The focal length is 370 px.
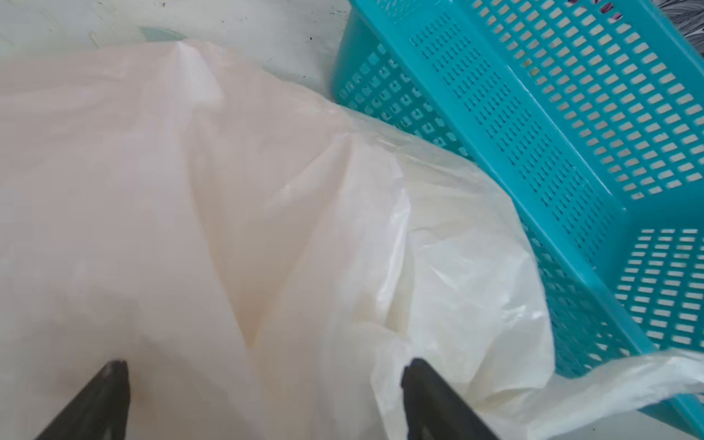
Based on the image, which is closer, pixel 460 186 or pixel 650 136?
pixel 460 186

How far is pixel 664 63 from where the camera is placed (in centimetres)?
36.2

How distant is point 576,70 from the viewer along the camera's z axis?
39.0 centimetres

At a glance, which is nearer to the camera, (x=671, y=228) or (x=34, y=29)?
(x=34, y=29)

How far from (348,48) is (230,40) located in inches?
3.82

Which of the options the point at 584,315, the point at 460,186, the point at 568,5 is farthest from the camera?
the point at 568,5

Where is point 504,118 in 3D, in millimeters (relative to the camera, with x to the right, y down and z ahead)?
(141, -94, 393)

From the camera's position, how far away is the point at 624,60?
1.217 feet

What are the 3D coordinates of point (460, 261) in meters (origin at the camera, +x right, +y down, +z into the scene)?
(0.040, 0.014, 0.163)

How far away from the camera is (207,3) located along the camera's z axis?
26.5 cm

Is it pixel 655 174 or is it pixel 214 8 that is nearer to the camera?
pixel 214 8

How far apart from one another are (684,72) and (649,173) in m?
0.09

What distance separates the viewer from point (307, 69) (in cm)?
29.9

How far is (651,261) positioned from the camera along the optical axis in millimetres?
395

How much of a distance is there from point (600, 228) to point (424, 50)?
0.754ft

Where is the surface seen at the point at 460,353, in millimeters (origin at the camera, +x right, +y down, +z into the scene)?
(37, 45, 158)

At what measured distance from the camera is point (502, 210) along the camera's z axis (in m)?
0.19

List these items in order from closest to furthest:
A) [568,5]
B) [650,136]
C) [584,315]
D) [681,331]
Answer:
[584,315] < [681,331] < [568,5] < [650,136]

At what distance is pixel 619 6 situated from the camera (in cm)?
35.0

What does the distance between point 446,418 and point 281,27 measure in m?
0.29

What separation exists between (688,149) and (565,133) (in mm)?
85

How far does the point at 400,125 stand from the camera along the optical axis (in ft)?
0.85

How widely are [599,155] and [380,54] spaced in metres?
0.29
